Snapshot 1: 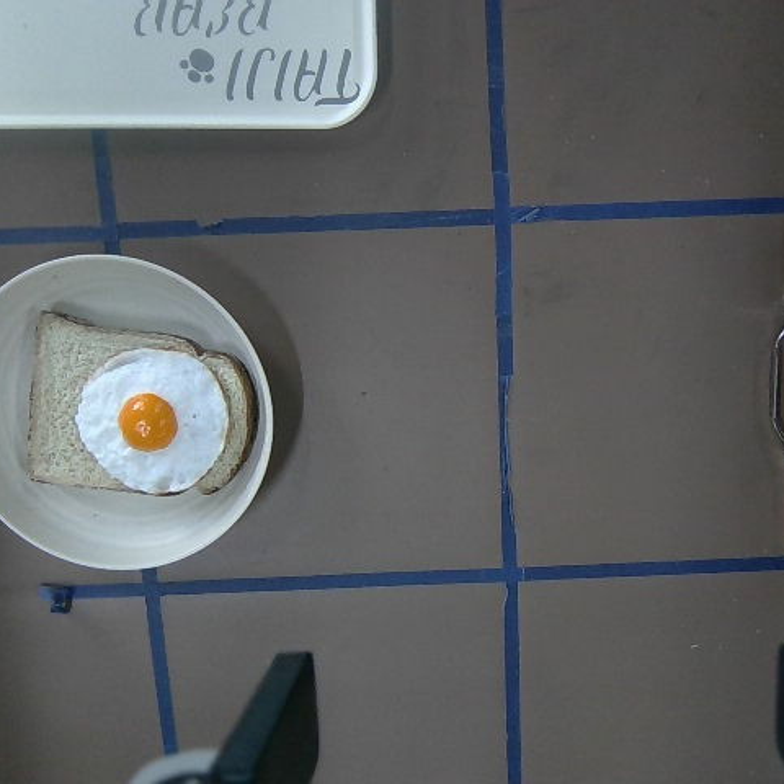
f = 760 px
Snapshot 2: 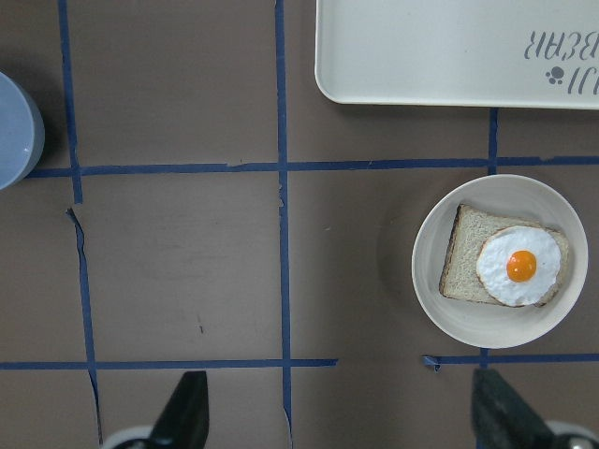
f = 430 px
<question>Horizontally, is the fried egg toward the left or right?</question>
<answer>Right</answer>
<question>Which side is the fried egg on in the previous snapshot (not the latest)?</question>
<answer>Left</answer>
